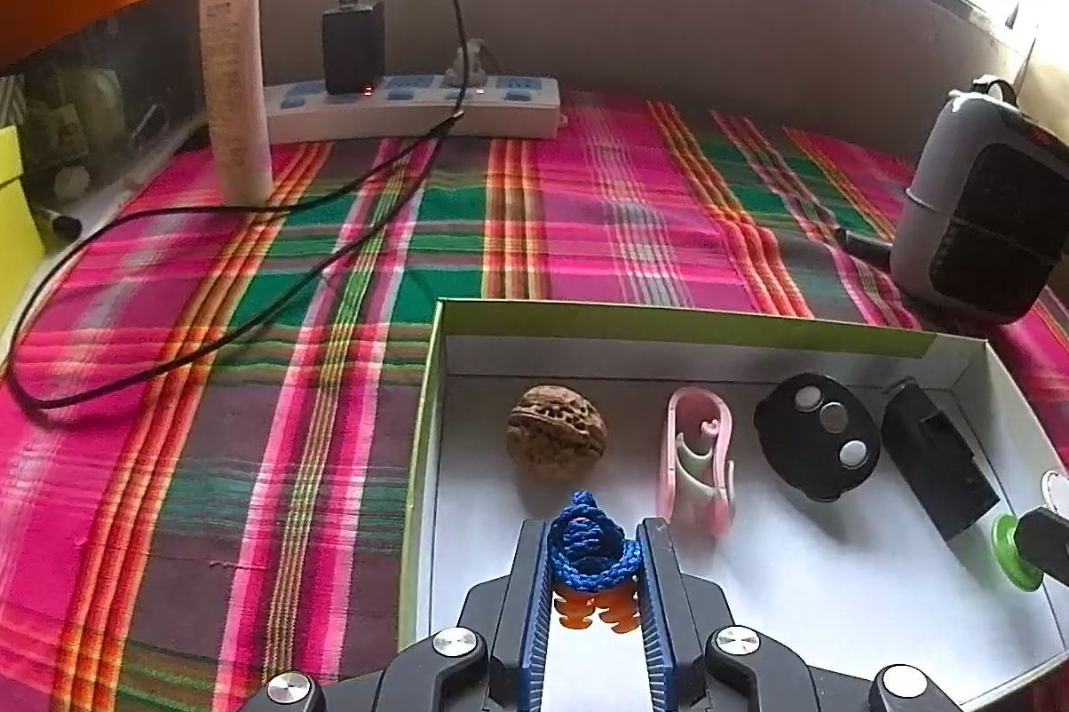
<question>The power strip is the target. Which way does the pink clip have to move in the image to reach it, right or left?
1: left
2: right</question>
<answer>1</answer>
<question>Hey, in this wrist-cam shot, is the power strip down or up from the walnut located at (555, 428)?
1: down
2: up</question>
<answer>2</answer>
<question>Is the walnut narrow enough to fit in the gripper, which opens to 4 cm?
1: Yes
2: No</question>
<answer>1</answer>
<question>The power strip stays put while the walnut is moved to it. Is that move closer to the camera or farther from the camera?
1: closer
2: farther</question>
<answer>2</answer>
